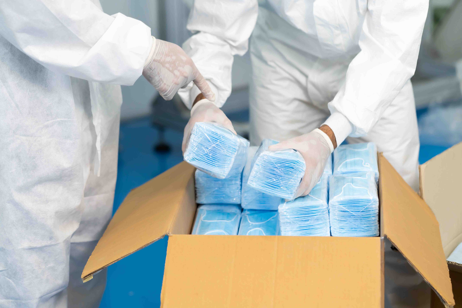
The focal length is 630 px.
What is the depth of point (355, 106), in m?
1.358
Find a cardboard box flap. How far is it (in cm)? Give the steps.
Position in the image: (273, 272)
Edge pixels: (164, 272), (380, 272)
Span in pixels = 380 - 164 = 216 px
True span ≈ 37.8 cm
Distance from the camera = focal length × true span / span in pixels = 630 × 37.8 / 216 = 110.2 cm
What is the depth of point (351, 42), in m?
1.462
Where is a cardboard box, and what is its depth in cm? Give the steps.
Position in the image: (273, 256)
Edge pixels: (98, 245), (445, 259)
Span in pixels = √((445 - 98)² + (259 - 245)²) = 347 px
True span ≈ 61.7 cm
Distance from the camera = focal length × true span / span in pixels = 630 × 61.7 / 347 = 112.0 cm
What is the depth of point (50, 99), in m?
1.249
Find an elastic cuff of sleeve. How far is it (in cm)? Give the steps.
Position in the image: (339, 126)
Edge pixels: (333, 113), (345, 138)
Span in pixels = √((345 - 333)² + (138 - 113)²) = 28 px
True span ≈ 6.2 cm
Distance from the camera = focal length × true span / span in pixels = 630 × 6.2 / 28 = 139.5 cm
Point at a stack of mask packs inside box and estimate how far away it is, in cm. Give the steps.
Position in the image: (277, 187)
Edge pixels: (196, 177), (377, 202)
Span in pixels = √((377 - 196)² + (202 - 177)²) = 183 px
True span ≈ 37.4 cm
Distance from the camera = focal length × true span / span in pixels = 630 × 37.4 / 183 = 128.8 cm
